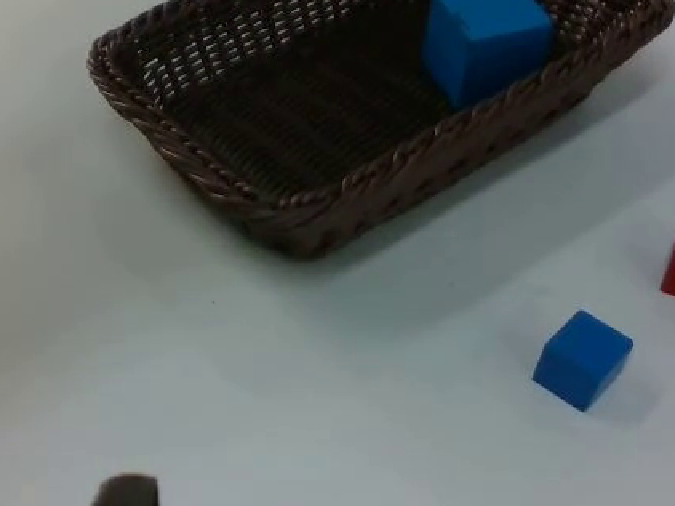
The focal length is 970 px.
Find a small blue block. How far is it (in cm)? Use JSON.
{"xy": [583, 357], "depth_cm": 43.2}
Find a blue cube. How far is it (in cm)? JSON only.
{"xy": [487, 32], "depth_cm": 53.0}
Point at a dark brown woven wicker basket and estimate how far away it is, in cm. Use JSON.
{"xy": [277, 85], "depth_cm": 59.7}
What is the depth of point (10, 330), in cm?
49.3
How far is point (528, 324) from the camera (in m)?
0.48
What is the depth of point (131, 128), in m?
0.59
